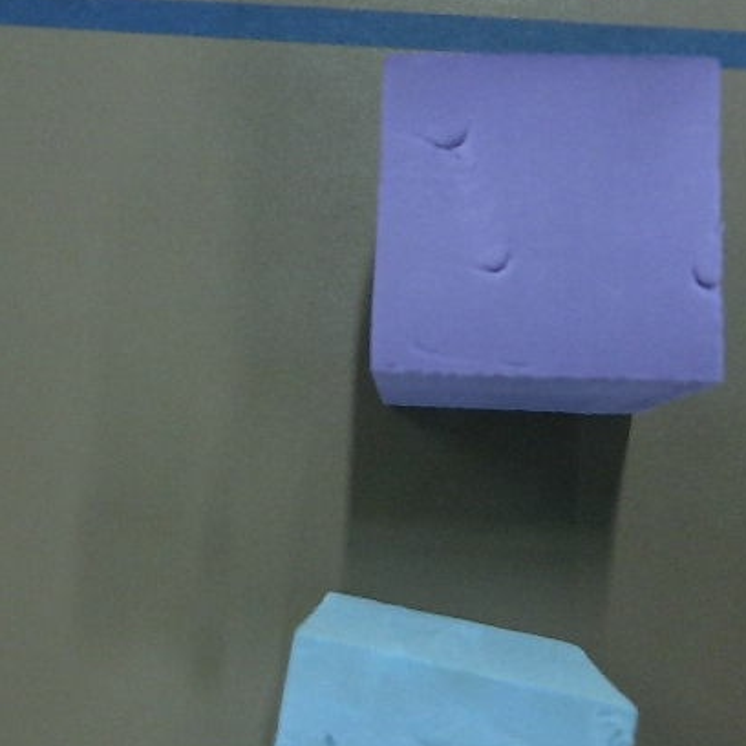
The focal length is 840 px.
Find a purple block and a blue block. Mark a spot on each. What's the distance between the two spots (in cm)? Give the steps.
Purple block: at (549, 244), depth ~ 15.0 cm
Blue block: at (417, 715), depth ~ 14.4 cm
Offset in the image plane ~ 8.5 cm
Depth offset = 15.0 - 14.4 = 0.6 cm
Straight-line distance = sqrt(offset in the image plane**2 + depth offset**2) = sqrt(8.5**2 + 0.6**2) = 8.5 cm
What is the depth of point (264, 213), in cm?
21.7
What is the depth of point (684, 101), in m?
0.152
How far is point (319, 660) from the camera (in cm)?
14.6
